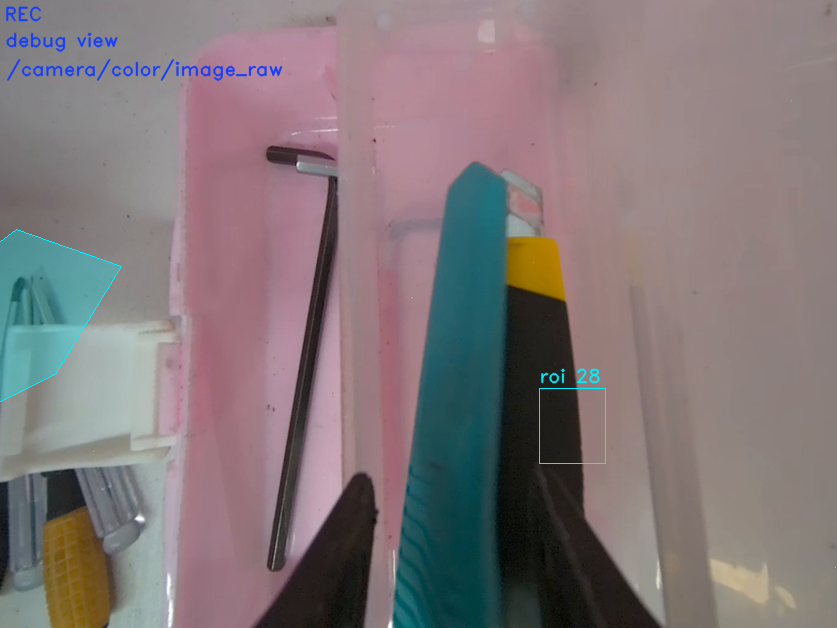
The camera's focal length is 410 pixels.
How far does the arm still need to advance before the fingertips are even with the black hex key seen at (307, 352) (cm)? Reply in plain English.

Roughly 11.2 cm.

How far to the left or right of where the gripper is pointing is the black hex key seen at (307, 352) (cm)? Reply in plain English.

I'd say 7.1 cm to the left.

